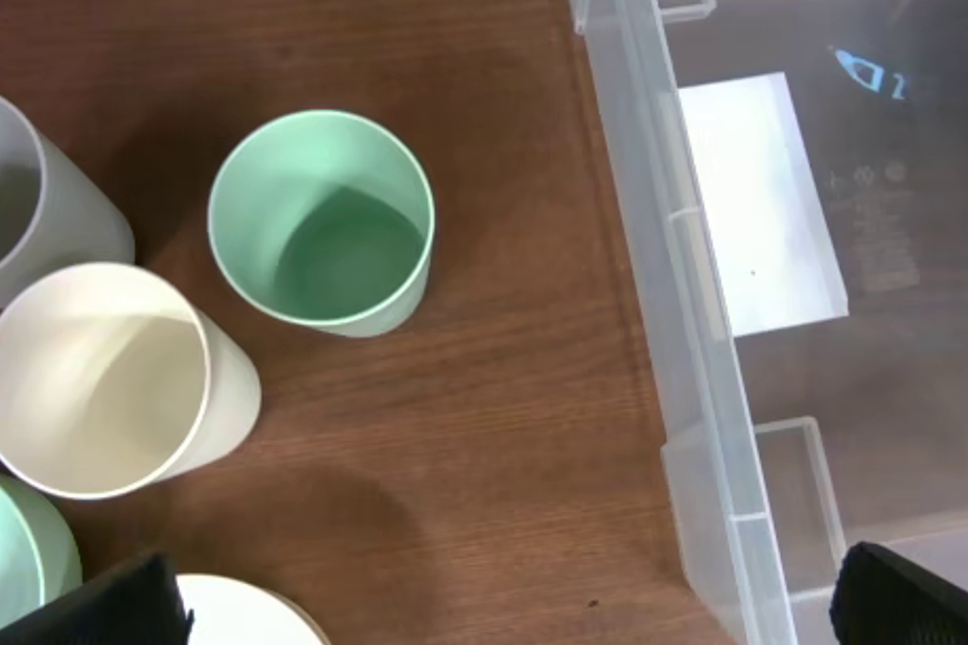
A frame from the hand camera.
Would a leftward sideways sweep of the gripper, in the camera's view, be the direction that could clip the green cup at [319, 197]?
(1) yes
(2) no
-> (1)
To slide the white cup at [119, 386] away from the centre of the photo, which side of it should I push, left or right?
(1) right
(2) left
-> (1)
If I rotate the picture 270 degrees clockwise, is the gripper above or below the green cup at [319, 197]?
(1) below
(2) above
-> (2)
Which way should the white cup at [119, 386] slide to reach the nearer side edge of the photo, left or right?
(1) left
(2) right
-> (1)
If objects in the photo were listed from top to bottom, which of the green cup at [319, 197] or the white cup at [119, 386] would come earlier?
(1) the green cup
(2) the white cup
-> (1)
